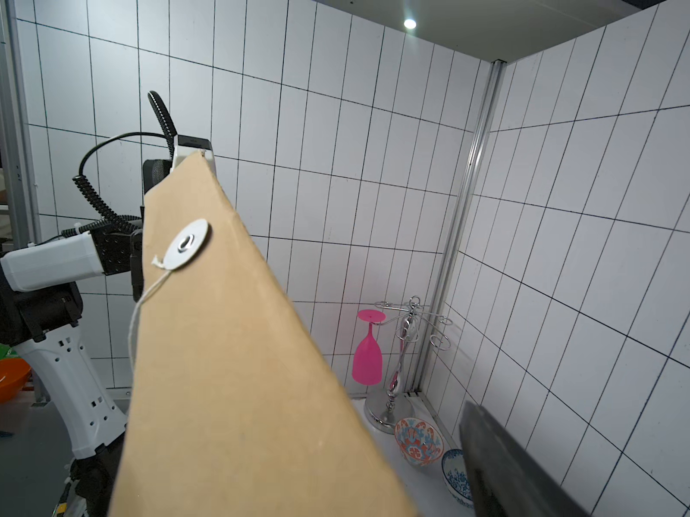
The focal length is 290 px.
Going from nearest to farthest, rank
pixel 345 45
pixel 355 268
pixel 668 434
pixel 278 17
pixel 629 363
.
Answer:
pixel 668 434 → pixel 629 363 → pixel 278 17 → pixel 345 45 → pixel 355 268

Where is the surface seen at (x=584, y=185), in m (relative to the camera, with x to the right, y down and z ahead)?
(0.439, -0.125, 0.519)

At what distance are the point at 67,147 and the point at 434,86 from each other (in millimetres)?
834

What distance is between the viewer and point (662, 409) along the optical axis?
1.273 feet

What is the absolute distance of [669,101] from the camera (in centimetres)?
41.2

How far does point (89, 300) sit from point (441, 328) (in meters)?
0.94

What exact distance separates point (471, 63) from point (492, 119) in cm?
14.5

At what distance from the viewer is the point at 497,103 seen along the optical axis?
2.494 feet

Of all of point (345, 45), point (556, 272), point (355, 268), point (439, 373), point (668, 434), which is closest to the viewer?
point (668, 434)

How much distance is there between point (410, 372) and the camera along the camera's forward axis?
3.215 ft

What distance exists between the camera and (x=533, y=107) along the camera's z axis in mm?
646

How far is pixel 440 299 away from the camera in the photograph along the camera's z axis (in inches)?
36.13

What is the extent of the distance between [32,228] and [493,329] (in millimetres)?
1051

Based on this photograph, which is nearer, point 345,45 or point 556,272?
point 556,272

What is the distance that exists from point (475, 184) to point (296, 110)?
1.704 ft

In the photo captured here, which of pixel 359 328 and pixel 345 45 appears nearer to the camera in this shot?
pixel 345 45

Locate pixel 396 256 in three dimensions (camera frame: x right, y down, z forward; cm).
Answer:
(15.4, -0.5, 85.8)

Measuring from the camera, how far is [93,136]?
2.003ft

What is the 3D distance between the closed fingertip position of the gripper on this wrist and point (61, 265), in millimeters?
488

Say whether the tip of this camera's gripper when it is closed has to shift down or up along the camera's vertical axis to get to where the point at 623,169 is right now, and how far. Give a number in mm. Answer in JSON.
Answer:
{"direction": "up", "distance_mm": 185}

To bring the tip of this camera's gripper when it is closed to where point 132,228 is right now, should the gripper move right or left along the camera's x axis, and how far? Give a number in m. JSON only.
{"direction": "left", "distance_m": 0.272}

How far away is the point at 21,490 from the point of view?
1.758ft

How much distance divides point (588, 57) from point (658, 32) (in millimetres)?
108

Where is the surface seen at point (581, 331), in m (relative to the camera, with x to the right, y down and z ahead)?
(0.419, 0.121, 0.502)

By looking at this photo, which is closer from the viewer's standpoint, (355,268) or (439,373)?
(355,268)

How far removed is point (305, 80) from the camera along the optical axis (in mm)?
668

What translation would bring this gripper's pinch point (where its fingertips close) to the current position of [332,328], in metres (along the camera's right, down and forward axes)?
(-0.039, 0.147, 0.782)
